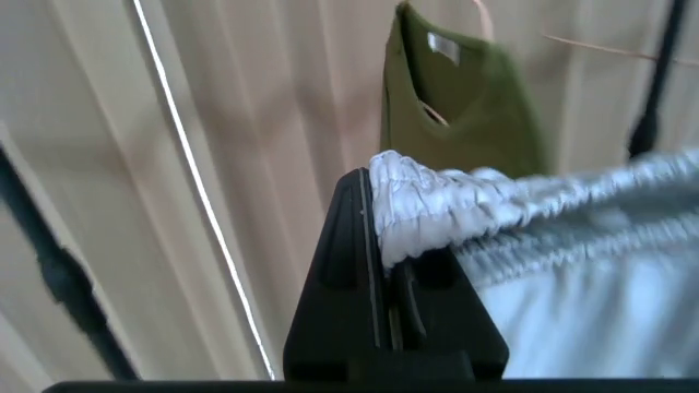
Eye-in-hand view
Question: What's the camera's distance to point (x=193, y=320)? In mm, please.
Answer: Approx. 772 millimetres.

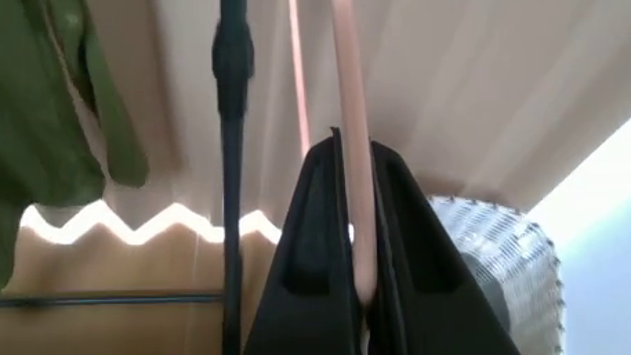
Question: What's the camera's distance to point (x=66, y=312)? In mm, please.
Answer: Approx. 909 millimetres.

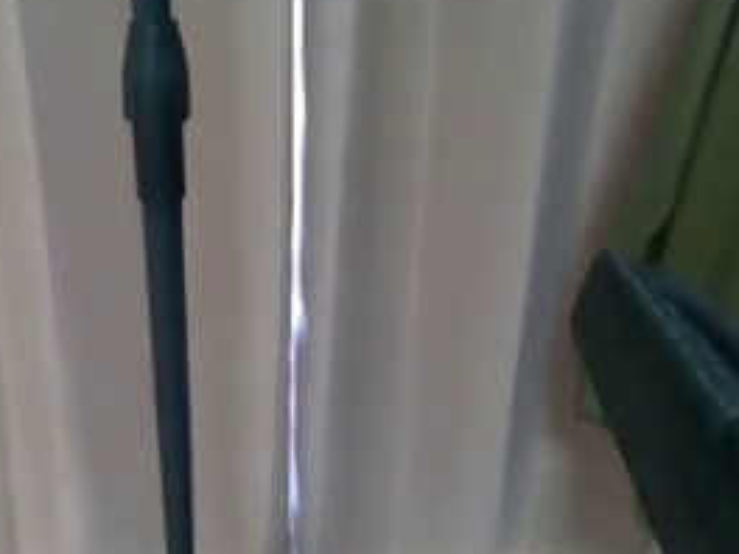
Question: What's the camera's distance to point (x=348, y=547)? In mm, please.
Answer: Approx. 1062 millimetres.

